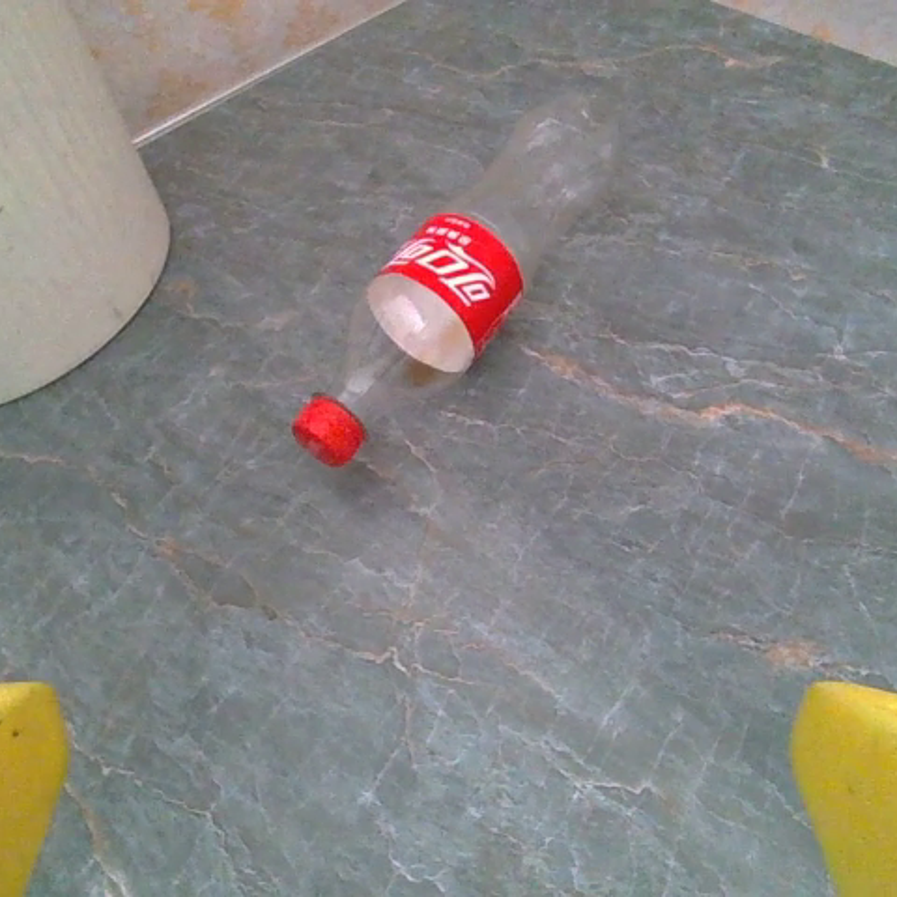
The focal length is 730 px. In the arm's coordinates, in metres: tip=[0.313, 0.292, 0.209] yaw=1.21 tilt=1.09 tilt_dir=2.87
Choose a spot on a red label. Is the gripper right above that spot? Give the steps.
Red label: pixel (453, 256)
Where the gripper would land: (523, 871)
Offset right in the image ~ -0.008 m
Offset up in the image ~ 0.237 m
Image right, in the arm's axes = (cos(yaw), sin(yaw)) = (cos(1.21), sin(1.21)) = (0.353, 0.936)
Image up, in the arm's axes = (-sin(yaw), cos(yaw)) = (-0.936, 0.353)
Move = offset right * image right + offset up * image up = -0.008 * (0.353, 0.936) + 0.237 * (-0.936, 0.353) = (-0.225, 0.076) m
Target = tip + move = (0.313, 0.292) + (-0.225, 0.076) = (0.088, 0.368) m
Length of the move = sqrt((-0.225)**2 + 0.076**2) = 0.237 m
Lined up (within 0.02 m)? 0.237 >= 0.02, so no
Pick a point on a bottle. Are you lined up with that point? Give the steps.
Bottle: pixel (428, 316)
Where the gripper would land: (523, 871)
Offset right in the image ~ -0.022 m
Offset up in the image ~ 0.212 m
Image right, in the arm's axes = (cos(yaw), sin(yaw)) = (cos(1.21), sin(1.21)) = (0.353, 0.936)
Image up, in the arm's axes = (-sin(yaw), cos(yaw)) = (-0.936, 0.353)
Move = offset right * image right + offset up * image up = -0.022 * (0.353, 0.936) + 0.212 * (-0.936, 0.353) = (-0.206, 0.054) m
Target = tip + move = (0.313, 0.292) + (-0.206, 0.054) = (0.107, 0.346) m
Length of the move = sqrt((-0.206)**2 + 0.054**2) = 0.213 m
Lined up (within 0.02 m)? 0.213 >= 0.02, so no
